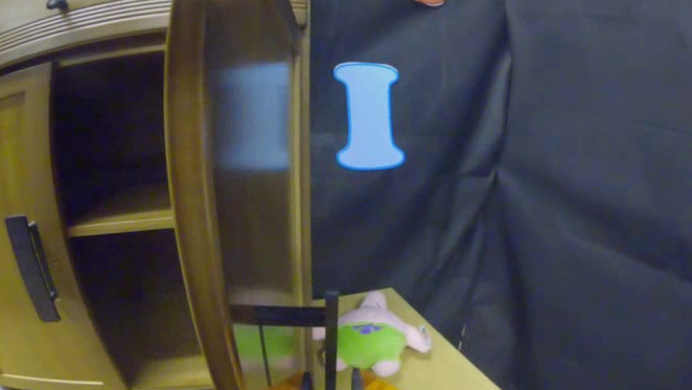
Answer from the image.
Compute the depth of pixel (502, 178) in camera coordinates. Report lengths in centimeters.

Approx. 98.6 cm.

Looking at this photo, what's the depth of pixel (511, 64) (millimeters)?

Approx. 904 mm.

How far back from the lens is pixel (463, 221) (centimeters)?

Approx. 100.2 cm.

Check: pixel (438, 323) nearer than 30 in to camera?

No.

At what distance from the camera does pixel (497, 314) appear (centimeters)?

Approx. 103.3 cm.

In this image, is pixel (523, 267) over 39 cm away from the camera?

Yes.

